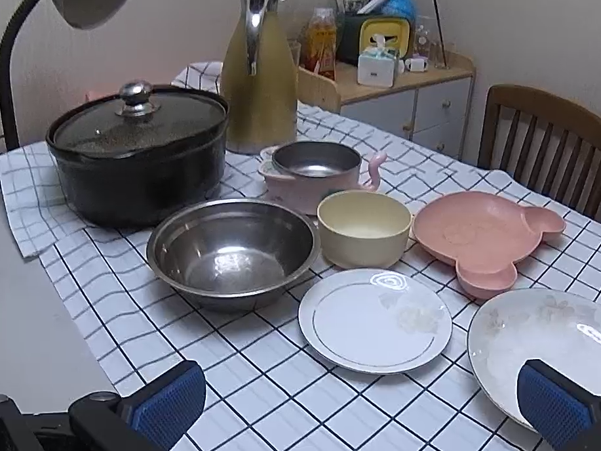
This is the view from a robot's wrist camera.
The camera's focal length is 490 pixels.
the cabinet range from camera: 1.21 meters
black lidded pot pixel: <139, 155>
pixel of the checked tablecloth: <303, 421>
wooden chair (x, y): <548, 145>
